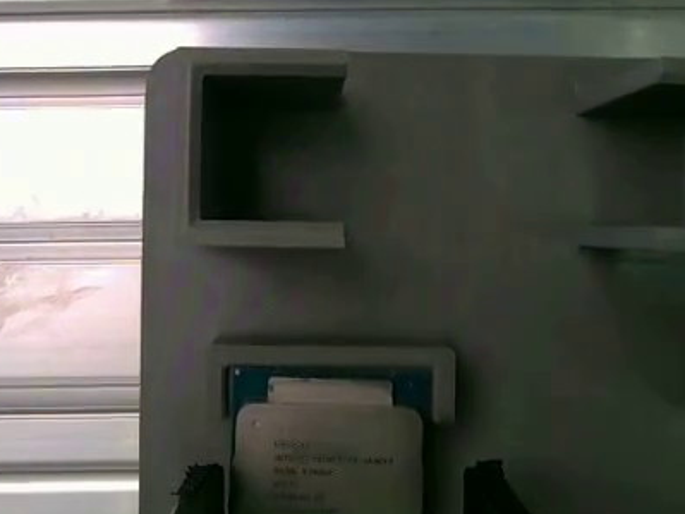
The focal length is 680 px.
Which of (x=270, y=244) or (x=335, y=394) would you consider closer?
(x=270, y=244)

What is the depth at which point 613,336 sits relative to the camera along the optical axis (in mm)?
175

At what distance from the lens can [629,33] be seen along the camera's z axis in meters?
0.178

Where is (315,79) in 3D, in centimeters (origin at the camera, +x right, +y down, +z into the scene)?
(-0.6, -3.6, 13.8)

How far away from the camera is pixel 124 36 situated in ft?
0.555

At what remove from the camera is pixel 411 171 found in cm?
16.9

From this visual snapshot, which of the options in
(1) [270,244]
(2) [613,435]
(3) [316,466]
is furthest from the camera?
(2) [613,435]

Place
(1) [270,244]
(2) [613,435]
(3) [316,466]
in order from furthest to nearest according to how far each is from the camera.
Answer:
(2) [613,435], (3) [316,466], (1) [270,244]

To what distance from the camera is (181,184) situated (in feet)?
0.423

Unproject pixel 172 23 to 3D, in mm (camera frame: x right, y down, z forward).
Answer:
(-44, -60, 170)

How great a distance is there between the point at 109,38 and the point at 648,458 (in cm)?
17.3

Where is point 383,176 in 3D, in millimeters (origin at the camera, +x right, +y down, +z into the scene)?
(10, -20, 169)

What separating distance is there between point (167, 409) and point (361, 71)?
97 mm

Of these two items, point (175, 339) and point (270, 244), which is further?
point (175, 339)

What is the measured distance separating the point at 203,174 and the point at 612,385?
115mm

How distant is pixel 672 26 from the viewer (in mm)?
179

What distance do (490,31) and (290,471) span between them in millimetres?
119

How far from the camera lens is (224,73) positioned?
0.429 feet

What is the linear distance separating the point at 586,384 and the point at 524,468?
26 millimetres

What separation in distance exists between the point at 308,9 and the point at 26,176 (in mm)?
84

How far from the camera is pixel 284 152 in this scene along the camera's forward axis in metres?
0.168

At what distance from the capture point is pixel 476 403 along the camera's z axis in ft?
0.570
